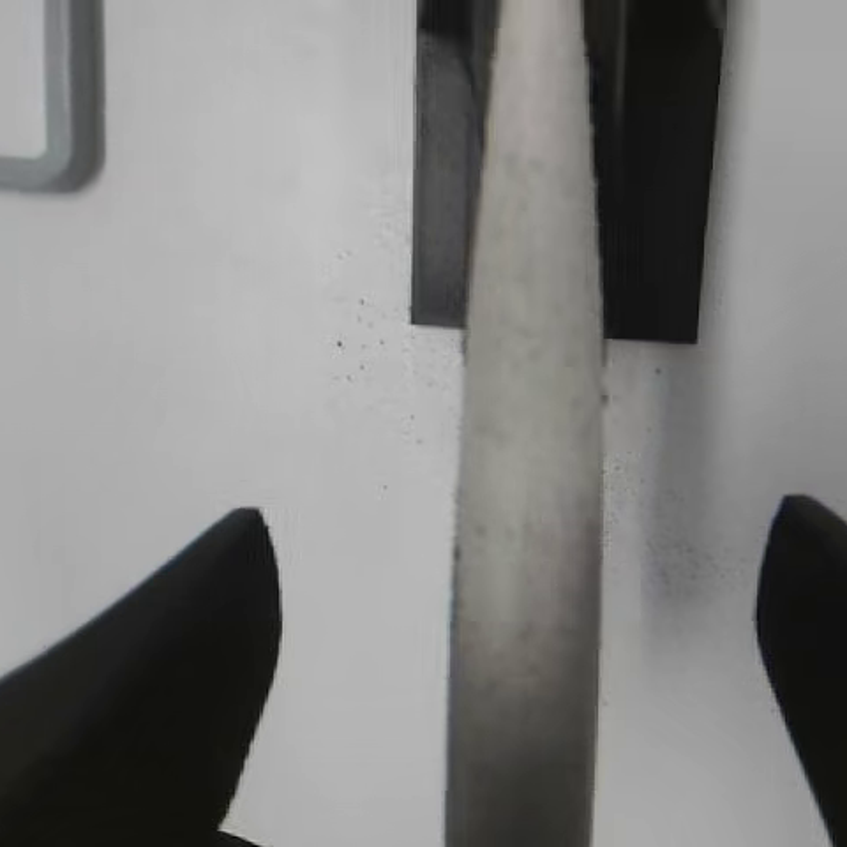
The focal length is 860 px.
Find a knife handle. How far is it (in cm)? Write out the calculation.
Location: (528, 318)
Edge pixels: (462, 421), (602, 426)
Size in pixels = sqrt((602 - 462)^2 + (426 - 421)^2) = 140 px
True size ≈ 1.7 cm
Depth = focal length * true size / size in pixels = 860 * 1.7 / 140 = 10.4 cm
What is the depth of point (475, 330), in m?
0.099
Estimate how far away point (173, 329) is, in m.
0.245
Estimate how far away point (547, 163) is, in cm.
9.3
